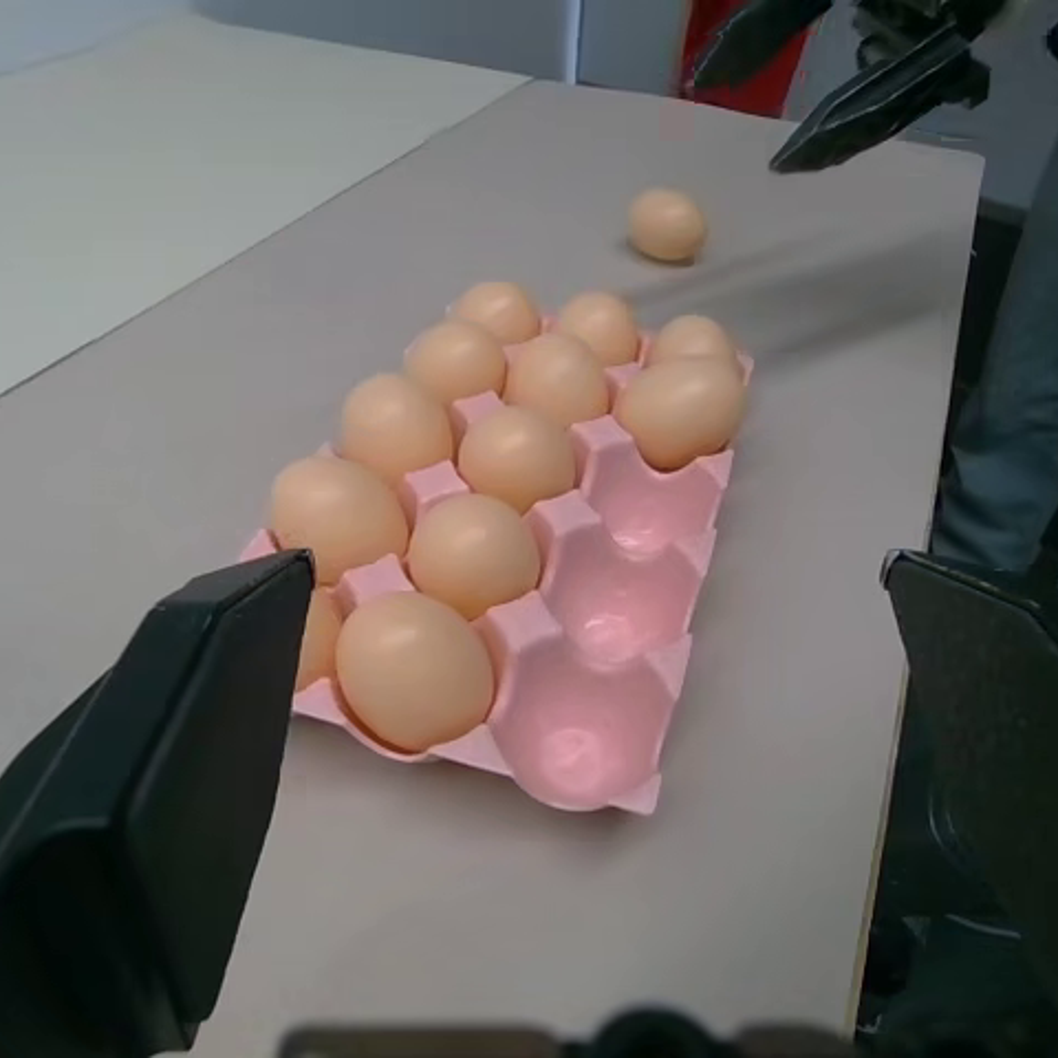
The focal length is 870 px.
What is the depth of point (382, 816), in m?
0.221
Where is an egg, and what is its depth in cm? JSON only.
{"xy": [413, 662], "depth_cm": 21.7}
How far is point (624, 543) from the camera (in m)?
0.287
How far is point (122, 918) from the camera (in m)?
0.063
